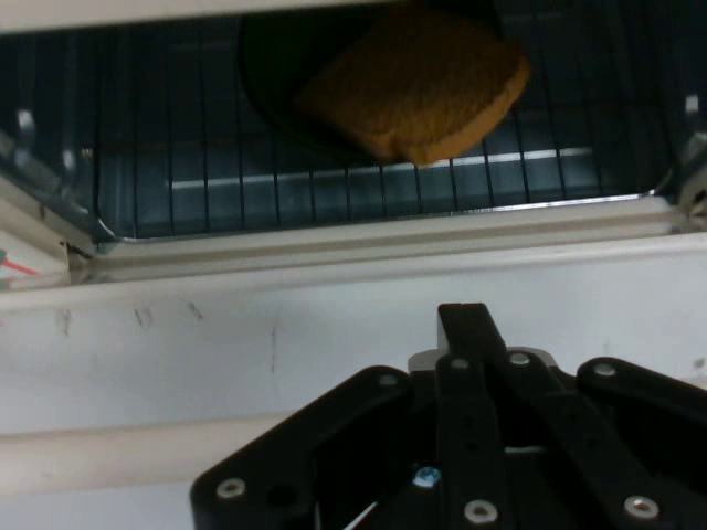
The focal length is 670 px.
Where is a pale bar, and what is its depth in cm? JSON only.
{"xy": [122, 455], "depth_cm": 45.9}
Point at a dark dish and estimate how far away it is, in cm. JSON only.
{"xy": [276, 66], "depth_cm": 42.9}
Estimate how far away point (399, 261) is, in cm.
48.1
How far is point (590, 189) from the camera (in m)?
0.481
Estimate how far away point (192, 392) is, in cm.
47.4
